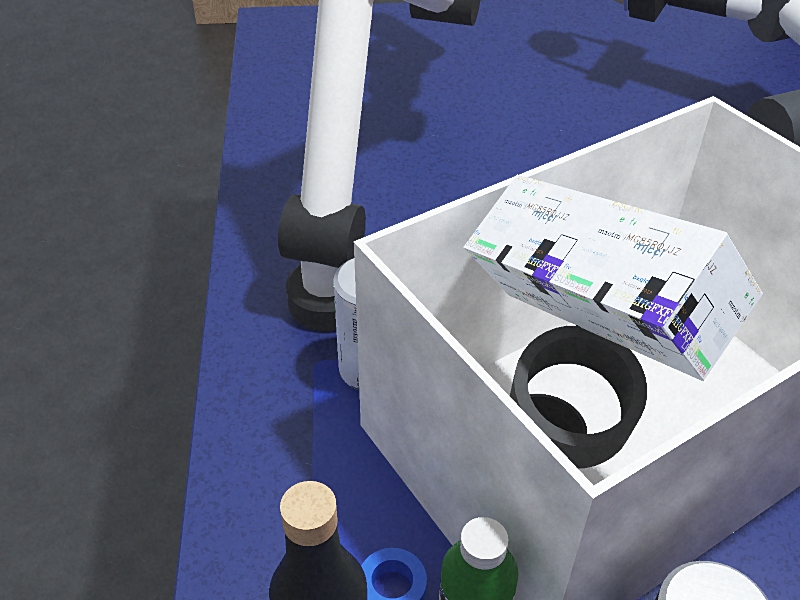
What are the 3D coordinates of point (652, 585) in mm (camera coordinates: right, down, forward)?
(196, 222, 670)

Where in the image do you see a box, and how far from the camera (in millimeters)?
[618,272], 559 millimeters

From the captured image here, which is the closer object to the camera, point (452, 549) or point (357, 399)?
point (452, 549)

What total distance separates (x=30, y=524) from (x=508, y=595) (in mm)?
1242

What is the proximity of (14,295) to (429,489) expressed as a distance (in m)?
1.57

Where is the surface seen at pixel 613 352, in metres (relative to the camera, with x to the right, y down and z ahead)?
(0.158, 0.039, 0.637)

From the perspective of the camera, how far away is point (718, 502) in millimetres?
631

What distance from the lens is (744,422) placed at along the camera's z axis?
550mm

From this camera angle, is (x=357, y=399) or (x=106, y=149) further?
(x=106, y=149)

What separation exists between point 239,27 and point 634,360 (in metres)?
0.95

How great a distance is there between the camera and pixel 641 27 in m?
1.35

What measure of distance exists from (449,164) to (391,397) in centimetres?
46.8

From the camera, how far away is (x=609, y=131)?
1140 mm

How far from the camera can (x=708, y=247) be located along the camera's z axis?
52.8cm

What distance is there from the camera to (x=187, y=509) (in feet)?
2.38

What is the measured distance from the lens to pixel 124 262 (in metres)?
2.05

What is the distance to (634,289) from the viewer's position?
1.785ft

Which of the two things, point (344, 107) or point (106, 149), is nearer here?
point (344, 107)
